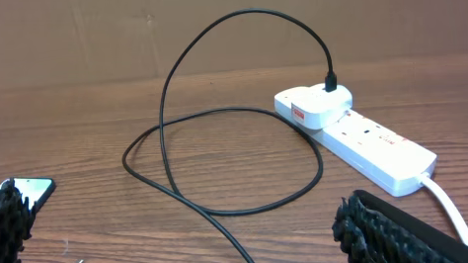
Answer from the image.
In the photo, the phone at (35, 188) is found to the left of the gripper.
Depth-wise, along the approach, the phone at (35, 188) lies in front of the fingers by 8.9 inches.
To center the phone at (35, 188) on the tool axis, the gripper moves 7.5 inches to the left and 7.8 inches down.
